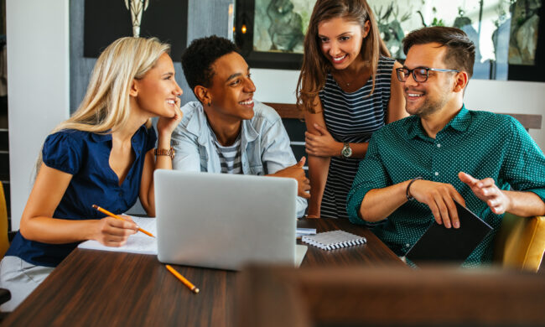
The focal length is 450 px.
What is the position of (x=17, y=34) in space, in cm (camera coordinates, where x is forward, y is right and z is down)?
(292, -165, -83)

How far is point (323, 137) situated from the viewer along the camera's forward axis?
6.72 feet

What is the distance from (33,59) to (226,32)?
1.26m

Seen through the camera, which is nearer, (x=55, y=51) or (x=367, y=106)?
(x=367, y=106)

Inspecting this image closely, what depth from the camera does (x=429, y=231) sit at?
1276mm

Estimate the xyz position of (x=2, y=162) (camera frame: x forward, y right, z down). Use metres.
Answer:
(3.33, -1.98, -0.01)

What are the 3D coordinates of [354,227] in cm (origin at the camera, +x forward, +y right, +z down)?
(153, 28, 22)

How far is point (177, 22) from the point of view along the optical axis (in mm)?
3006

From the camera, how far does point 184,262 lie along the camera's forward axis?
1.10 meters

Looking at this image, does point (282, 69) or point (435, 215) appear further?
point (282, 69)

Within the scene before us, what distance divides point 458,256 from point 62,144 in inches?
49.4

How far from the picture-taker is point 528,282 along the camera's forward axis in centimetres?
27

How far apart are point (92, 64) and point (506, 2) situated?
10.2 feet

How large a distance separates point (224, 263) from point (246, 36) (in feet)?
8.52

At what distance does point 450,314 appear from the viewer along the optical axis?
0.28m

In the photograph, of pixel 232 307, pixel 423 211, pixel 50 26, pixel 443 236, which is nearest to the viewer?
pixel 232 307

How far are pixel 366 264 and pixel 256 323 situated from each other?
0.93 meters

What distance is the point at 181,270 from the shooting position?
1081mm

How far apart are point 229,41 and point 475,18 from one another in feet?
7.53

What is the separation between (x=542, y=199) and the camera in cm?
141

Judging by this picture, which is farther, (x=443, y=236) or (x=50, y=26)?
(x=50, y=26)

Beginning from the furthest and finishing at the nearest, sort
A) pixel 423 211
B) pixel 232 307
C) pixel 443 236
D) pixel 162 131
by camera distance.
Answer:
pixel 162 131 > pixel 423 211 > pixel 443 236 > pixel 232 307

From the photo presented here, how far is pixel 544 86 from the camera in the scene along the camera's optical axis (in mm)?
3613
